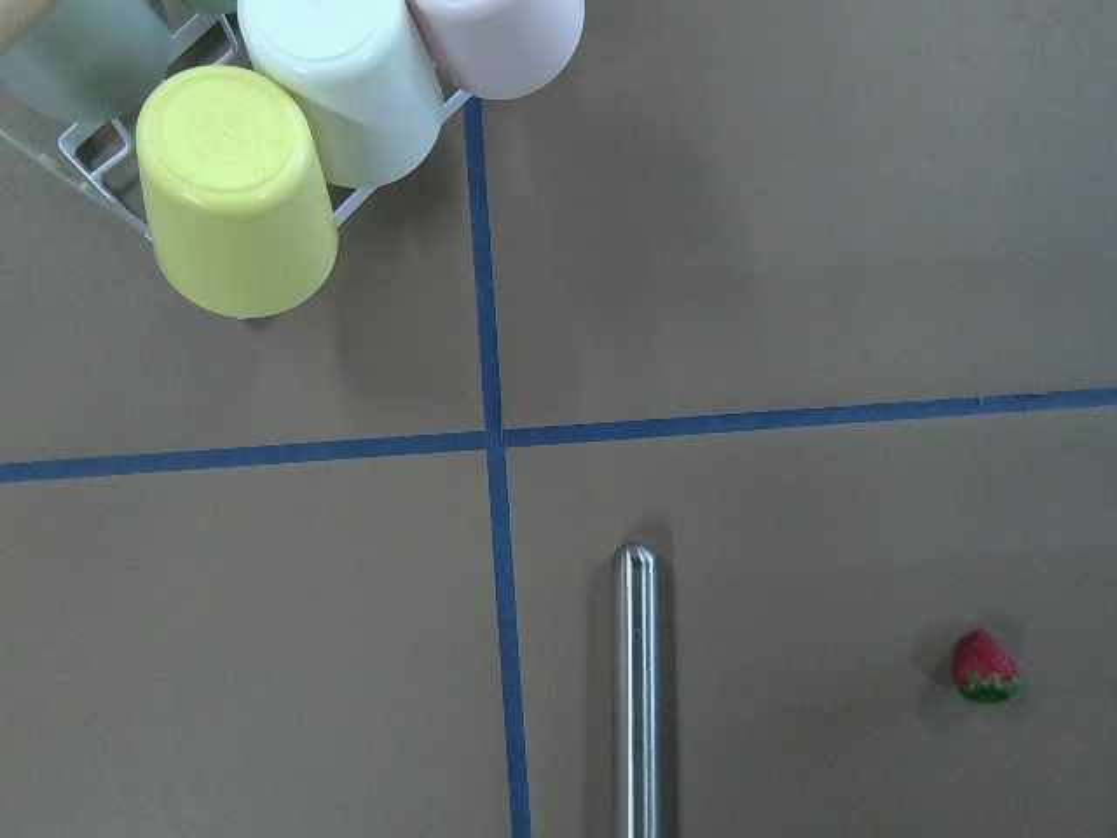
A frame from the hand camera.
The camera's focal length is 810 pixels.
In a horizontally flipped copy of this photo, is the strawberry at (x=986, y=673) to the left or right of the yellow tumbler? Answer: left
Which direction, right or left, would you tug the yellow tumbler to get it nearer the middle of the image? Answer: right
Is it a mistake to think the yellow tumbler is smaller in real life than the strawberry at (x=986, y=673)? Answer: yes
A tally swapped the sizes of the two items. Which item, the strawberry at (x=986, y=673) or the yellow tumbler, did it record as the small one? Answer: the yellow tumbler
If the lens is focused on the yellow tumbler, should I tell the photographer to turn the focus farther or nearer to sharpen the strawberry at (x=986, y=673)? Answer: farther
